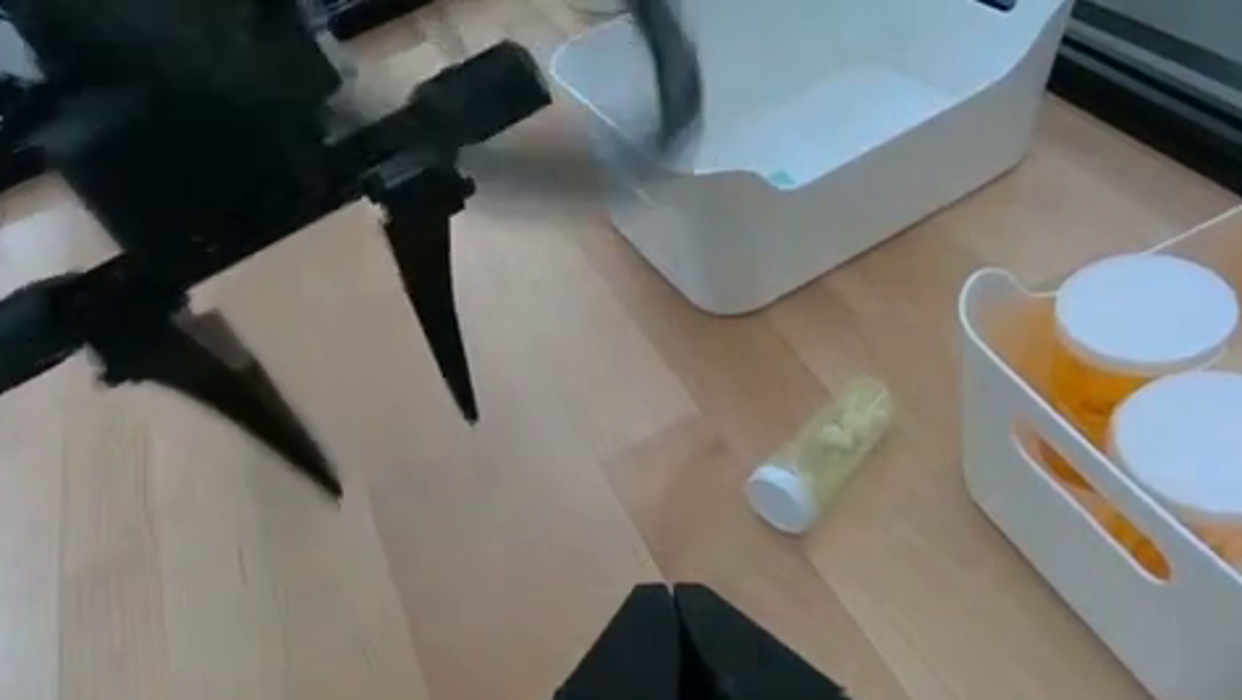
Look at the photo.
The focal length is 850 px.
If a person looks straight into the lens, is the bottle at pixel [795, 483] on their left side relative to the white cap at pixel [1146, 305]?
Answer: No
Which side of centre, left or right, is the only one the white cap at pixel [1146, 305] is absent from?
Answer: Left
